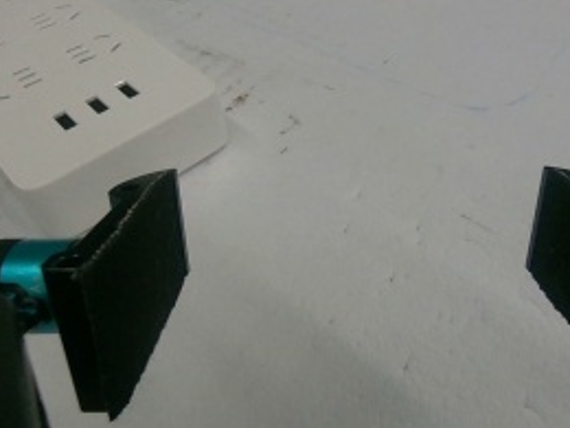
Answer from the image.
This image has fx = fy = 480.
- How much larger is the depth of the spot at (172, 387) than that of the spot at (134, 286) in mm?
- Approximately 60 mm.
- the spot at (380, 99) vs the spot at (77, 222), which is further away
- The more distant is the spot at (380, 99).
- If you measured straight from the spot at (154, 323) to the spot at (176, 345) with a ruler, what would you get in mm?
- They're about 67 mm apart.
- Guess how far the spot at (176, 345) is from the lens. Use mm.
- About 159 mm.
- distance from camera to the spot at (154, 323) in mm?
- The depth is 97 mm.
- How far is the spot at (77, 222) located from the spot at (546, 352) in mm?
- Around 173 mm.
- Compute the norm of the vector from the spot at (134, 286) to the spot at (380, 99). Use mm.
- About 180 mm apart.
